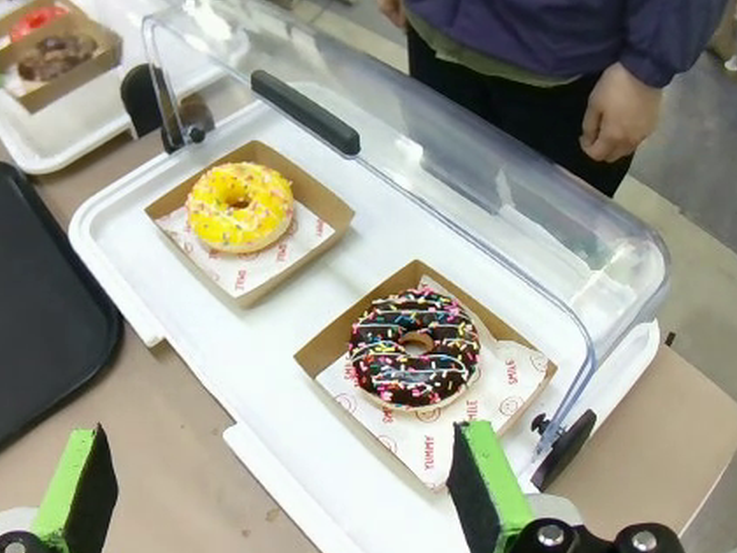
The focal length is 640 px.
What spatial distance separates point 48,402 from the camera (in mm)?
453

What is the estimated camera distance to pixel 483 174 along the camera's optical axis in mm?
356

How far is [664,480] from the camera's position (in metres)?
0.416

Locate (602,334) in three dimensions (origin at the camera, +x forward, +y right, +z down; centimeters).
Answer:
(29.7, 11.5, 2.9)

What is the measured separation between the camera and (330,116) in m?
0.352

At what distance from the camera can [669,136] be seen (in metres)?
1.813

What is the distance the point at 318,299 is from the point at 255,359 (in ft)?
0.236

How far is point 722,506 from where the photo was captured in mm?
1143

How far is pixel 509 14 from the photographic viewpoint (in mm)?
600

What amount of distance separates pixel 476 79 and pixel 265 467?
0.573 meters

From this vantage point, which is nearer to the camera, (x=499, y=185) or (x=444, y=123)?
(x=499, y=185)

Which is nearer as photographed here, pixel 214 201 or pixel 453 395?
pixel 453 395

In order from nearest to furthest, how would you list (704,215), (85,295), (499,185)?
(499,185) < (85,295) < (704,215)

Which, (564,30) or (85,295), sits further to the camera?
(564,30)

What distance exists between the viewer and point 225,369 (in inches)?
18.66

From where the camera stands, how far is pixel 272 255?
533 millimetres

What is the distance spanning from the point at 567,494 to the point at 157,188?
0.448m

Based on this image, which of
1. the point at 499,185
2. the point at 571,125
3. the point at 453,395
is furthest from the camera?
the point at 571,125

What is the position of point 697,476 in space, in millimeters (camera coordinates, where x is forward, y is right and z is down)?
(415, 246, 151)

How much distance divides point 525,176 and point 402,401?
0.567 ft

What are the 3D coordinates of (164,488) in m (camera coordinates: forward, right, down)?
(0.422, -0.144, 0.154)

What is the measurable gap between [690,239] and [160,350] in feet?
4.899

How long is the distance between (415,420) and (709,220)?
1.498 m
